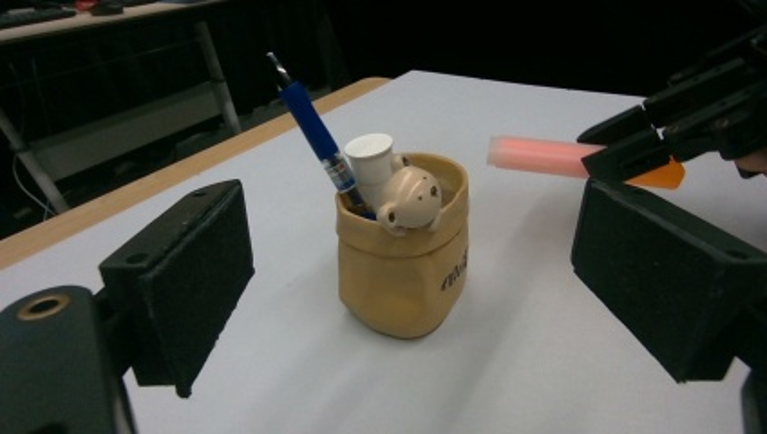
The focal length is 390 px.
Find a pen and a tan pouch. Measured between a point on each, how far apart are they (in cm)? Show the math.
Pen: at (293, 94), depth ≈ 18.2 cm
Tan pouch: at (400, 272), depth ≈ 19.7 cm
Offset in the image plane ≈ 9.8 cm
Depth offset = 19.7 - 18.2 = 1.5 cm
Distance = sqrt(offset in the image plane^2 + depth offset^2) = sqrt(9.8^2 + 1.5^2) = 9.9 cm
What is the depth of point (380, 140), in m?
0.212
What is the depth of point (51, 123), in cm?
162.1
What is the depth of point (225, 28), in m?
2.103
